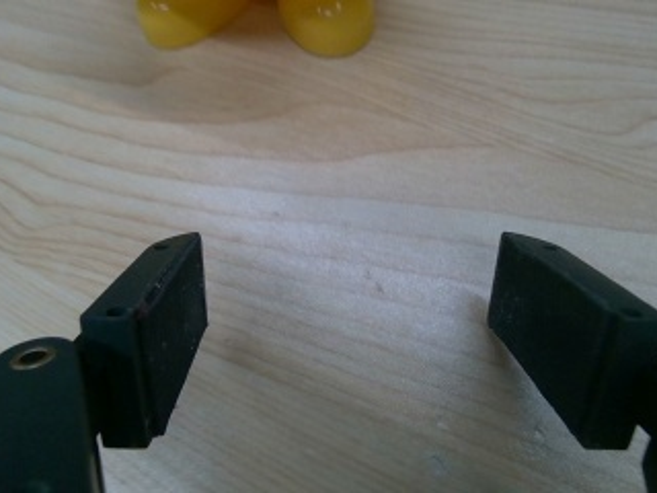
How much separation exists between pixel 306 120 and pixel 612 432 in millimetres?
112

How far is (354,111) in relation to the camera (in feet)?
0.466

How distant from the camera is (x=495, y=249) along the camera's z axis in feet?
0.384

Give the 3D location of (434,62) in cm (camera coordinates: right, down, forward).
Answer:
(3.5, -6.1, 14.9)

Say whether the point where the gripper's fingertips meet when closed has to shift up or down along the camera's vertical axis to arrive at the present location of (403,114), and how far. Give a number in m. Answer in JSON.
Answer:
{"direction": "up", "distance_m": 0.048}

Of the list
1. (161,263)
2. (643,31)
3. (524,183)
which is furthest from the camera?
(643,31)

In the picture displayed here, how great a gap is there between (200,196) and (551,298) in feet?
0.319

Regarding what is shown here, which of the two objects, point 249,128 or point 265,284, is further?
point 249,128

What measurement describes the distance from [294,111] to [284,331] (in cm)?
7.3

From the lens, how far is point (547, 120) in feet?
0.441

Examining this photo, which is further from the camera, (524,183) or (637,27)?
(637,27)

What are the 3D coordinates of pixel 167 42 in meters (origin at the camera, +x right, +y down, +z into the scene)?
(-0.060, -0.076, 0.162)

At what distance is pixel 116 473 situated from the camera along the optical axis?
0.099 metres

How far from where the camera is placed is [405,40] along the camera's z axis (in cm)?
15.5

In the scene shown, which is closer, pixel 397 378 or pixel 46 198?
pixel 397 378

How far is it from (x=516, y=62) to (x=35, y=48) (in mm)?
181

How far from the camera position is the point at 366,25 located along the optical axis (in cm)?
15.1

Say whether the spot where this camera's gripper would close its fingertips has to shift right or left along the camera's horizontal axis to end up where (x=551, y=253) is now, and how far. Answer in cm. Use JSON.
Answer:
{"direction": "right", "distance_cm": 3.6}

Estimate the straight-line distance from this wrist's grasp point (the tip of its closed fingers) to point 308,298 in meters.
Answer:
0.012

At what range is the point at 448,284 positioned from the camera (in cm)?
11.4

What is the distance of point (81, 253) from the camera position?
12.7 centimetres

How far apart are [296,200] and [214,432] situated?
0.212ft

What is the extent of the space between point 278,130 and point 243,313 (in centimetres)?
6.0

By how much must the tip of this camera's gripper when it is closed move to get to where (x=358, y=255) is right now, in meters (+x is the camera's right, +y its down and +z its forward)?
(0.003, -0.004, 0.007)

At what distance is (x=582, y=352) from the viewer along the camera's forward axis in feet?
0.230

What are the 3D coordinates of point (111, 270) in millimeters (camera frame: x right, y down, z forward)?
(-61, 7, 123)

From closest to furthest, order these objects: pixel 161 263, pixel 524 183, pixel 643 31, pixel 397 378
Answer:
1. pixel 161 263
2. pixel 397 378
3. pixel 524 183
4. pixel 643 31
